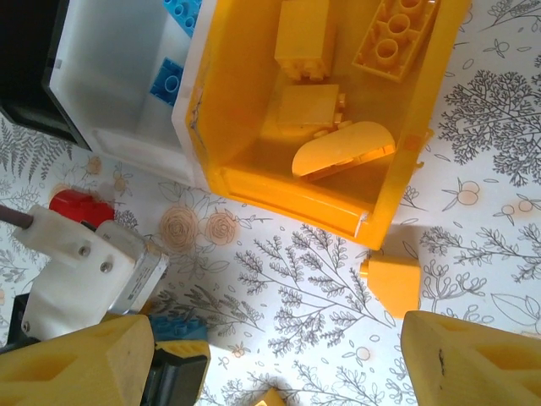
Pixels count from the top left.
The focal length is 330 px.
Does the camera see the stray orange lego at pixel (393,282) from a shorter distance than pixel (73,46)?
yes
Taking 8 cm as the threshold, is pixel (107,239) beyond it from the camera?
yes
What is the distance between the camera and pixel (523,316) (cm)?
The depth is 19 cm.
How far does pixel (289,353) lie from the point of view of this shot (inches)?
That's 10 in.
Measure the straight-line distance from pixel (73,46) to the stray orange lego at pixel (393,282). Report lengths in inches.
Looks like 10 in.
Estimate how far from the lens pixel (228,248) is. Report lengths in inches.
10 in or so.
